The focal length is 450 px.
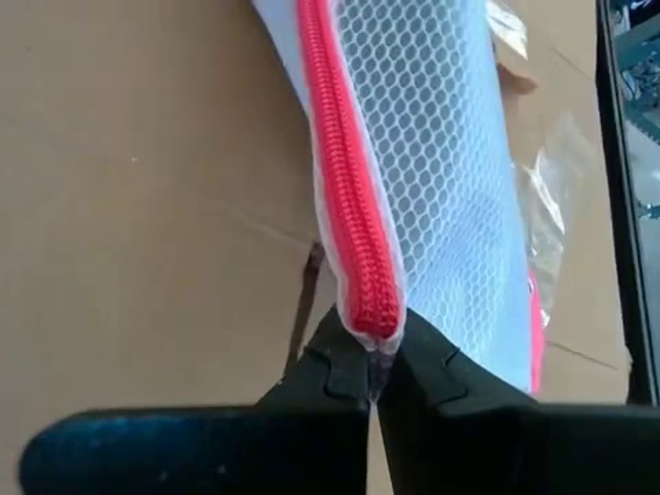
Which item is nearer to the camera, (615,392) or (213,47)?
(213,47)

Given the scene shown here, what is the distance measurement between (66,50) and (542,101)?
32.1cm

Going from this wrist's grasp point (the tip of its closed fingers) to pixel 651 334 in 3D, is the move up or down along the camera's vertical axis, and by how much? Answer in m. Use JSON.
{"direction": "down", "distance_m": 0.051}

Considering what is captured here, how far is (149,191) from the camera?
175mm

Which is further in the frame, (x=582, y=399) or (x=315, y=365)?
(x=582, y=399)

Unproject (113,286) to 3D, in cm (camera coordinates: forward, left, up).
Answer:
(16.1, 7.9, -1.4)

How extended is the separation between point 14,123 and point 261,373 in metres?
0.130

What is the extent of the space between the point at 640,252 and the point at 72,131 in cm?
41.5

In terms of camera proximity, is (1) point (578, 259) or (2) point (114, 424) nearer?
(2) point (114, 424)

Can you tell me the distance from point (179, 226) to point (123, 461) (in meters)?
0.151

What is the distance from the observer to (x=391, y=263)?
0.090m

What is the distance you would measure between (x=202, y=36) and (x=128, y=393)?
15.3cm

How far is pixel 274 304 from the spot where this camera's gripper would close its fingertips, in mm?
92

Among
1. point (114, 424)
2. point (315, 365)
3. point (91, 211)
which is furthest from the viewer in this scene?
point (91, 211)

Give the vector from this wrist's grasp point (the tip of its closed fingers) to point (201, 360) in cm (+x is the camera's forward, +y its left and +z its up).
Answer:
(6.4, 6.0, -2.5)

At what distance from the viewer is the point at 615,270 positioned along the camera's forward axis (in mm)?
355

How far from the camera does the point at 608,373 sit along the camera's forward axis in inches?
12.71

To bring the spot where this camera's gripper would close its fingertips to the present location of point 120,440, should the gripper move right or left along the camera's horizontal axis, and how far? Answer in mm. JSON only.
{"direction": "left", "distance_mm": 26}

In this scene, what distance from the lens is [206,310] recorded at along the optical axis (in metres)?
0.178

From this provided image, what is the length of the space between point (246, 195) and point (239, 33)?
0.080 m

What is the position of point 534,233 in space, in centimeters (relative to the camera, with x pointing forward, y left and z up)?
(30.2, -13.8, 1.0)

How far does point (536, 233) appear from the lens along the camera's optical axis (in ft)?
0.998

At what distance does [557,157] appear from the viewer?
34.0 centimetres

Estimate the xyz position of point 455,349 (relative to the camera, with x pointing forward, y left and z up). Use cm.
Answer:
(7.8, -2.2, -1.8)

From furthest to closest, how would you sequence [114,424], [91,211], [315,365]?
1. [91,211]
2. [315,365]
3. [114,424]

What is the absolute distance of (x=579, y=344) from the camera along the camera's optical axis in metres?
0.311

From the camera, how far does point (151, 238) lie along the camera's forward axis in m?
0.172
